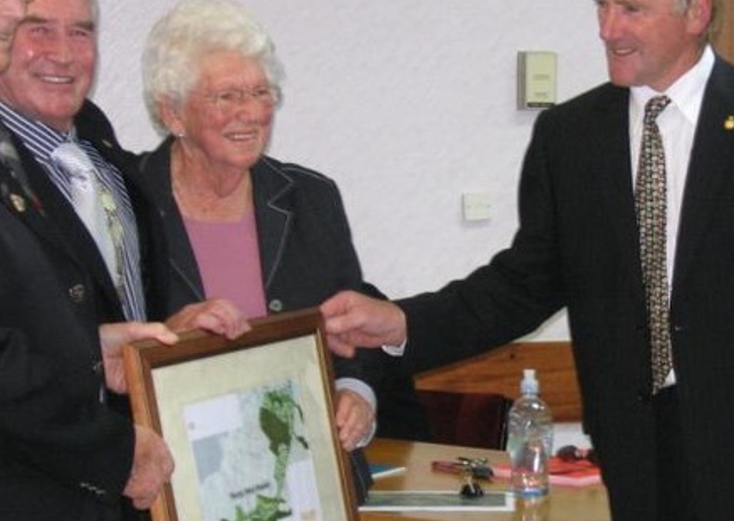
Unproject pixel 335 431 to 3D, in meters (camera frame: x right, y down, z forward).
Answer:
(-0.06, 0.33, 2.86)

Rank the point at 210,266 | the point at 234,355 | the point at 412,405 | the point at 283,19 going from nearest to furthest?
the point at 234,355 → the point at 210,266 → the point at 412,405 → the point at 283,19

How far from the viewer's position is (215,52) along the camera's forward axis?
125 inches

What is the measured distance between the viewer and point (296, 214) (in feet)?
10.5

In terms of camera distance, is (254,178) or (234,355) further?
(254,178)

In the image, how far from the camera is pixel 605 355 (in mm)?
3280

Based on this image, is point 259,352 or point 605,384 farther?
point 605,384

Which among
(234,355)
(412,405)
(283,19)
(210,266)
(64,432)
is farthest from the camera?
(283,19)

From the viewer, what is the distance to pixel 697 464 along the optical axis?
124 inches

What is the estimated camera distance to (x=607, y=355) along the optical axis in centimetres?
327

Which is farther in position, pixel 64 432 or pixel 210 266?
pixel 210 266

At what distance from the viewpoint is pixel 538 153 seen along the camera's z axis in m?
3.51

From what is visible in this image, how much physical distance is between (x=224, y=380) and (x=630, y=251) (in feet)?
3.44

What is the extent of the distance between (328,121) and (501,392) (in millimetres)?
1205

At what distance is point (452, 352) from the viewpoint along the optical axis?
3.62 metres

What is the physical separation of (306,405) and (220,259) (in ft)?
1.62

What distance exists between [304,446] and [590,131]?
1079mm

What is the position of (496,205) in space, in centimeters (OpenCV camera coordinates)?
(49, -21, 547)

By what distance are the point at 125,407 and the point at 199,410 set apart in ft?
0.48

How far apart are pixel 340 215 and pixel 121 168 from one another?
557mm

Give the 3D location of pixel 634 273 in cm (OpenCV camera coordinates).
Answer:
(59, 3, 322)

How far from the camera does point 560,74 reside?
5470 mm

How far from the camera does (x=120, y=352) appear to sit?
8.25 feet
